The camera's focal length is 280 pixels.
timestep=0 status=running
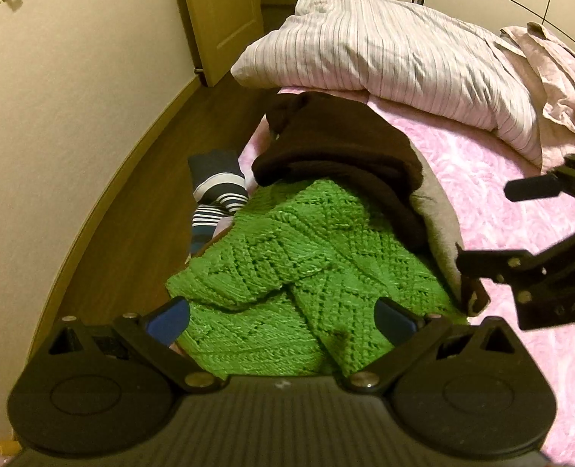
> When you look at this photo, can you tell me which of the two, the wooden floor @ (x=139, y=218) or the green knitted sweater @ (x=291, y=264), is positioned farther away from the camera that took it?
The wooden floor
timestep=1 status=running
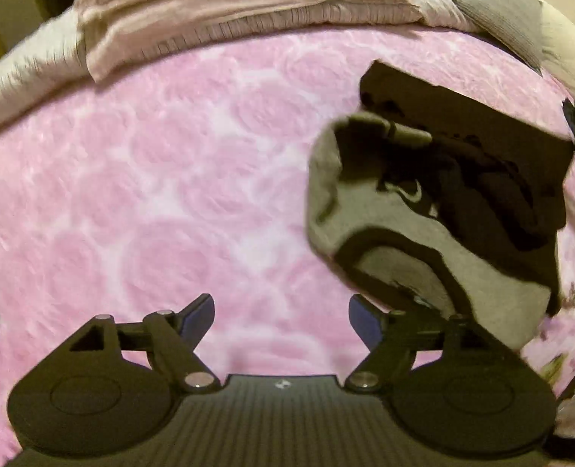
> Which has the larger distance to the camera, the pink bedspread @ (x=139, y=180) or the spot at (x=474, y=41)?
The spot at (x=474, y=41)
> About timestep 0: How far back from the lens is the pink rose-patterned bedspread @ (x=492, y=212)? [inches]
About 16.2 inches
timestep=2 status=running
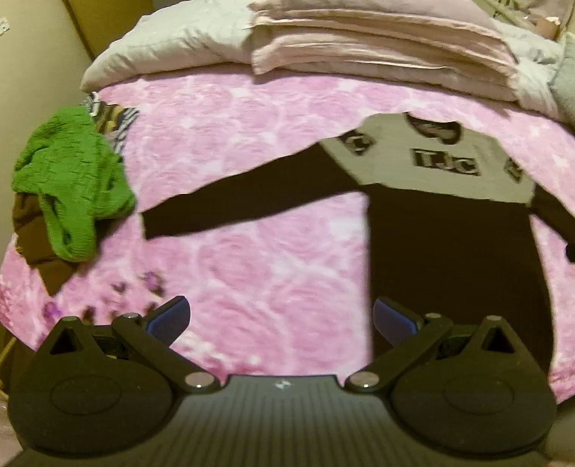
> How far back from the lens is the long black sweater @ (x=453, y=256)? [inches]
About 16.5 inches
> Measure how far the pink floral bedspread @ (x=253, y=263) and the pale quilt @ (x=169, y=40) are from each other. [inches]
About 27.5 inches
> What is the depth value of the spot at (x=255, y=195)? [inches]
About 19.8 inches
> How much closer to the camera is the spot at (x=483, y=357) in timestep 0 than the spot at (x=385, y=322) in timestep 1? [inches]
1.4 inches
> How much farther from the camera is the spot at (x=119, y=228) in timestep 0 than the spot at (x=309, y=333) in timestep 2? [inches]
27.1 inches
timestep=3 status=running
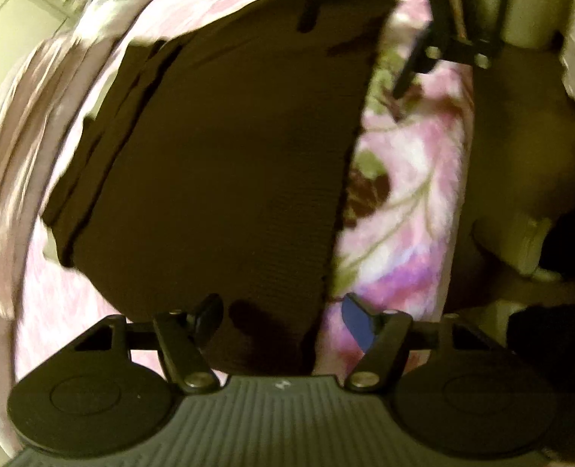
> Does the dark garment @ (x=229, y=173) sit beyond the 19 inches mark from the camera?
No
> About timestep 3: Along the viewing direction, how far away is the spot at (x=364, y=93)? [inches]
About 7.3 inches
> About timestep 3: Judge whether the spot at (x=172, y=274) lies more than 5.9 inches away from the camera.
Yes
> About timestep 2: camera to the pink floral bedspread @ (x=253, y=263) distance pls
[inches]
About 17.4 inches
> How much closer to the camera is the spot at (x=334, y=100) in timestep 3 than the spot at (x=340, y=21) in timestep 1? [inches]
13.1 inches
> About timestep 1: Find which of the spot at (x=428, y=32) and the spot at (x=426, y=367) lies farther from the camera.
The spot at (x=428, y=32)
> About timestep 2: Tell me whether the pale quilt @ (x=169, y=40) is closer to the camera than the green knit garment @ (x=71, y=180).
No
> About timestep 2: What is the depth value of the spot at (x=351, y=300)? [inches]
About 15.8 inches
